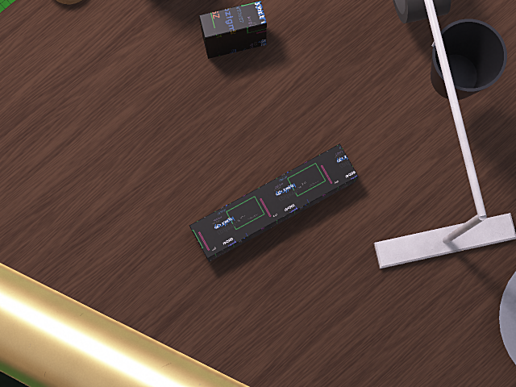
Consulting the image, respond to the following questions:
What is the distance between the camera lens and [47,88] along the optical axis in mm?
1334

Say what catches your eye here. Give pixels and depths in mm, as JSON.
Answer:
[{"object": "cup", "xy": [469, 57], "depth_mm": 1215}]

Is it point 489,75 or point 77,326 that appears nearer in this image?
point 77,326

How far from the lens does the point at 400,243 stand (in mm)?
1295

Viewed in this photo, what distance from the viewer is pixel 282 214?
1271mm

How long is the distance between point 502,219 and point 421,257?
0.339 feet

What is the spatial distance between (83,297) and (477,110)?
505 mm

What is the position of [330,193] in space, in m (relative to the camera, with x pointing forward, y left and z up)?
(1.286, -0.082, 0.000)

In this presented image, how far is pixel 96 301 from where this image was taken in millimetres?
1297

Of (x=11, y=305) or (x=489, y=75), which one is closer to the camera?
(x=11, y=305)

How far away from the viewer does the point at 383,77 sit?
52.59 inches

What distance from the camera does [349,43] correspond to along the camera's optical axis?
1.342m

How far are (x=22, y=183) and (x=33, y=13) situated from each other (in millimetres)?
204

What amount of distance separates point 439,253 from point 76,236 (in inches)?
16.40

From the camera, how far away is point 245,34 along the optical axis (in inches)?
50.29

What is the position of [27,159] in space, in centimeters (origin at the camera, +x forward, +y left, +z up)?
(132.2, 26.8, 4.0)

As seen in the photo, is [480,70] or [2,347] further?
[480,70]

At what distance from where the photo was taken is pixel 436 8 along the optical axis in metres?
1.236
